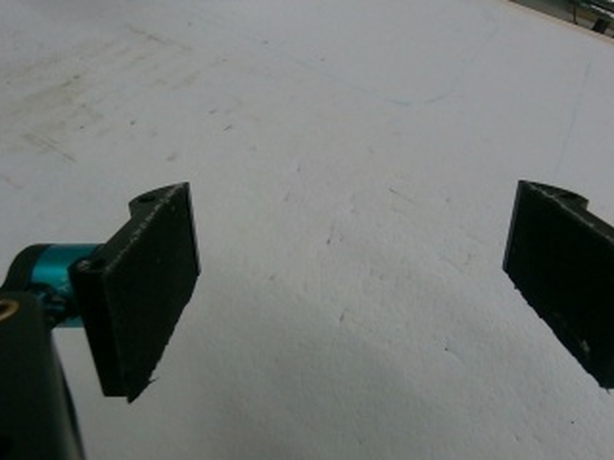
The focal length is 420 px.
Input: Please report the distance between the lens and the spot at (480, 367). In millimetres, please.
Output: 136mm or so.
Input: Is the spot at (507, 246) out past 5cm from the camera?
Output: yes
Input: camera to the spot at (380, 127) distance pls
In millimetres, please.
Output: About 215mm from the camera.
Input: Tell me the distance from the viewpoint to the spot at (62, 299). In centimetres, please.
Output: About 7.7cm.
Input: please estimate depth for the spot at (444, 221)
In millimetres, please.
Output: It's 177mm away.
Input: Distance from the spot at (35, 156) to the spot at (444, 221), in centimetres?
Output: roughly 17.5cm
